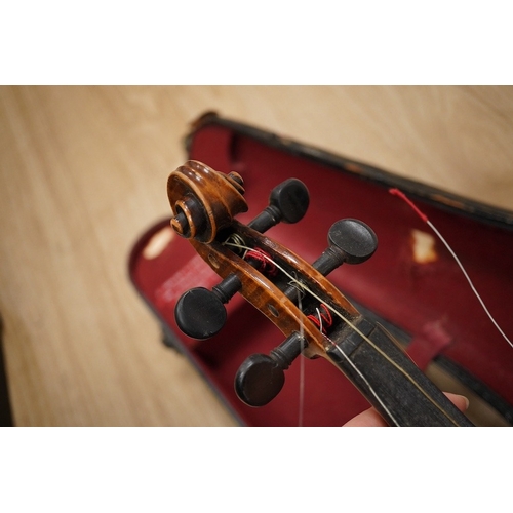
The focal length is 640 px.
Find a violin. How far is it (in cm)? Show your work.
Pixel: (292, 298)
Edges: (169, 181), (471, 425)
Size in pixels = √((471 − 169)² + (425 − 181)²) = 388 px
Physical size ≈ 18.1 cm
Distance = focal length × physical size ÷ size in pixels = 640 × 18.1 ÷ 388 = 29.9 cm
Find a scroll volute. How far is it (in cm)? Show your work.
Pixel: (203, 200)
Edges: (171, 208), (243, 189)
Size in pixels = √((243 − 171)² + (208 − 189)²) = 74 px
Physical size ≈ 3.4 cm
Distance = focal length × physical size ÷ size in pixels = 640 × 3.4 ÷ 74 = 29.4 cm
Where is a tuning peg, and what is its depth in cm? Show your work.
Pixel: (343, 248)
Edges: (285, 294), (369, 227)
Size in pixels = √((369 − 285)² + (294 − 227)²) = 107 px
Physical size ≈ 5.3 cm
Distance = focal length × physical size ÷ size in pixels = 640 × 5.3 ÷ 107 = 31.7 cm
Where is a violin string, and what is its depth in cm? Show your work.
Pixel: (360, 334)
Edges: (225, 242), (450, 419)
Size in pixels = √((450 − 225)² + (419 − 242)²) = 286 px
Physical size ≈ 13.3 cm
Distance = focal length × physical size ÷ size in pixels = 640 × 13.3 ÷ 286 = 29.8 cm
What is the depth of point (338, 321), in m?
0.30
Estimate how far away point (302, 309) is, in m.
0.31
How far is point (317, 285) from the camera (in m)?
0.30
